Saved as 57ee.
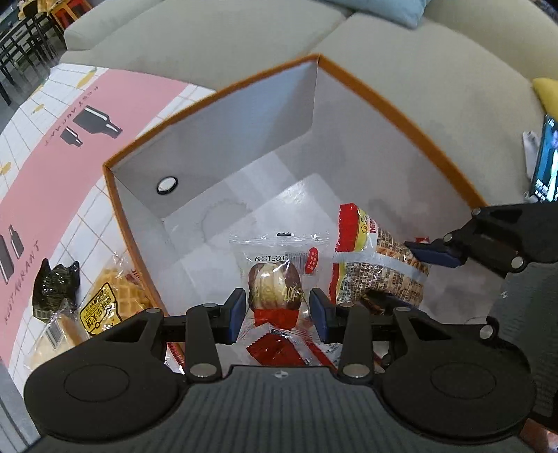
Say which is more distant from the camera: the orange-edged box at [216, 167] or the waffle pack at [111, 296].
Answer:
the orange-edged box
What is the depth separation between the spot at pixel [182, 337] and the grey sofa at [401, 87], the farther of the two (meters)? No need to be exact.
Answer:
roughly 0.24 meters
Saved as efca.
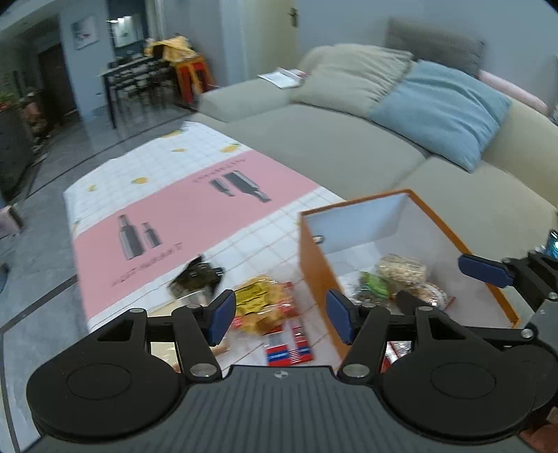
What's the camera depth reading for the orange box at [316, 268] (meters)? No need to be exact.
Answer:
roughly 0.35 meters
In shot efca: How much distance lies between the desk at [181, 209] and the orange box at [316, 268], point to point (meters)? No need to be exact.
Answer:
roughly 0.37 meters
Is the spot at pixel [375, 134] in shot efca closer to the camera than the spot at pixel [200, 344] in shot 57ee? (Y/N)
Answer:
N
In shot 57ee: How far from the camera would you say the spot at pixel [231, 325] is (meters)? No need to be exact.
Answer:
roughly 0.10 meters
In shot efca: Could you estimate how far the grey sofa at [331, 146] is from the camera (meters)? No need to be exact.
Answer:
roughly 0.75 meters
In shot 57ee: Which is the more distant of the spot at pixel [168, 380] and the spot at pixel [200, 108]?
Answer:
the spot at pixel [200, 108]
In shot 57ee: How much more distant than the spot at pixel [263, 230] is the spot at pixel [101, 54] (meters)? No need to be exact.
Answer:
roughly 0.19 meters
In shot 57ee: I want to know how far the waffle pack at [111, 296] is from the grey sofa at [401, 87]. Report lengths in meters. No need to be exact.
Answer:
roughly 0.46 meters
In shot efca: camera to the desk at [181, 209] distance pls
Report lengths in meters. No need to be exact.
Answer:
roughly 0.57 meters
